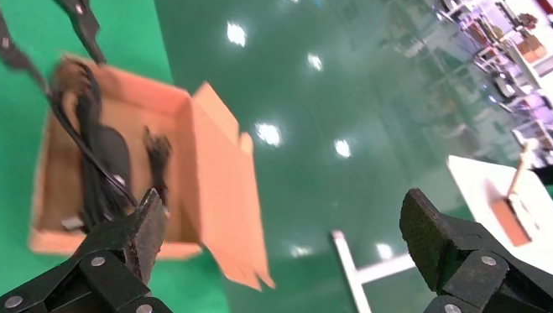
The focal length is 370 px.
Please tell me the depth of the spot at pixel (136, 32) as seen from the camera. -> 617mm
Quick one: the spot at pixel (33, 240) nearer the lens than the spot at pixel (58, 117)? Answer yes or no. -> Yes
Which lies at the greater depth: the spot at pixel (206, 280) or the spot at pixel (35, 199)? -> The spot at pixel (206, 280)
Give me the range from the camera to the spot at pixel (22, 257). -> 351mm
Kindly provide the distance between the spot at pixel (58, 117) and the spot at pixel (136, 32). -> 258mm
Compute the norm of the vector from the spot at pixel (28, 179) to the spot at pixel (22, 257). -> 89mm
